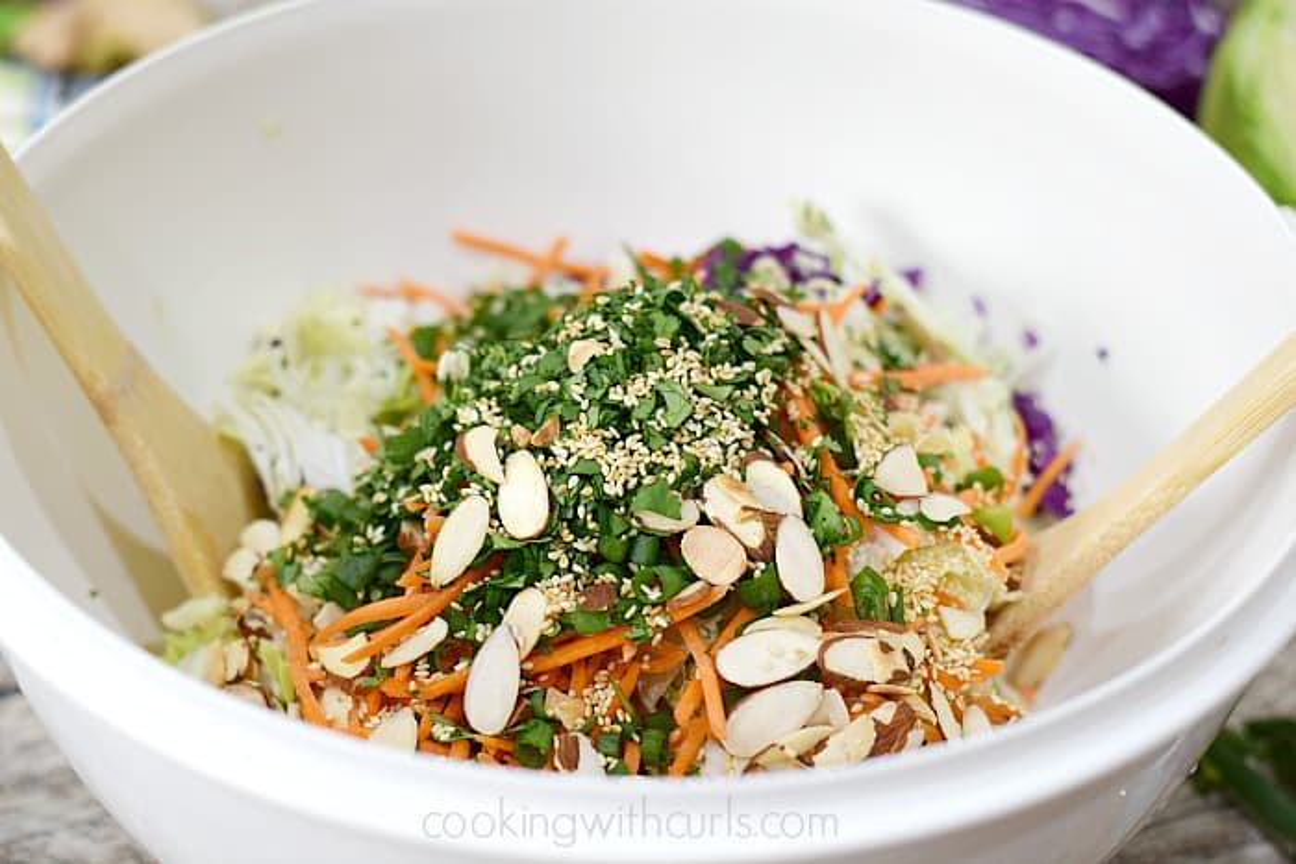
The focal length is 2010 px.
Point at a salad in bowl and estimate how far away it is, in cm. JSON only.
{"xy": [639, 518], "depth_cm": 39.3}
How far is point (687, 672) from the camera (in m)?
0.395
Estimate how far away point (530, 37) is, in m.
0.516
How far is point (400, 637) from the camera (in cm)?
39.9
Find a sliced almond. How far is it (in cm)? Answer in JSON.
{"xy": [493, 683], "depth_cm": 38.4}
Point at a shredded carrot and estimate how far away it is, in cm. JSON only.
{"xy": [521, 254], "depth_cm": 52.9}
